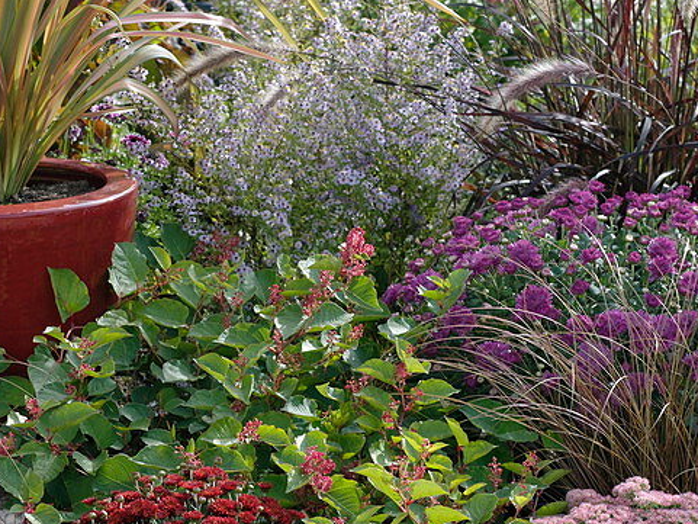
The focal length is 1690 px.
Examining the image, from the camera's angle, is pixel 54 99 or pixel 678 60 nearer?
pixel 54 99

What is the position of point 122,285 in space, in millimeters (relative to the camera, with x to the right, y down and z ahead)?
(-495, 51, 3667)

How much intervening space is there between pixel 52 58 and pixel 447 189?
3.49 ft

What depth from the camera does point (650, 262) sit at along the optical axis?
3.76m

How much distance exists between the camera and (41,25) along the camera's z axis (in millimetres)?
3731

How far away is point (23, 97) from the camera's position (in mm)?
3697

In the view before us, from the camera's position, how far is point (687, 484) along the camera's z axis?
138 inches

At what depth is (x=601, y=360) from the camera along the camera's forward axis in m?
3.59

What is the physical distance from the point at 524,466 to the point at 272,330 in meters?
0.59

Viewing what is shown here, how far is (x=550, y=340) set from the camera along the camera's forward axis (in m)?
3.61

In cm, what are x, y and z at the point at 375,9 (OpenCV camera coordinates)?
(8, -77, 517)

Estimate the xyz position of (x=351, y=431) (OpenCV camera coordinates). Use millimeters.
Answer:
(5, 343, 3424)

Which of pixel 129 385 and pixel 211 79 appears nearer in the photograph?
pixel 129 385

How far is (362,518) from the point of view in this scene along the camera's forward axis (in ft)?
10.2

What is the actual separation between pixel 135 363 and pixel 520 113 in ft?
4.27

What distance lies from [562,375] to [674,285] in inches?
14.7

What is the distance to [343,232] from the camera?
4.17 metres

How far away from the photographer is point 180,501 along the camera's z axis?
3.07 meters

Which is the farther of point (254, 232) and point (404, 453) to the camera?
point (254, 232)

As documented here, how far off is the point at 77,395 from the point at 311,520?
59 cm

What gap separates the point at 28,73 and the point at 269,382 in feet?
2.99
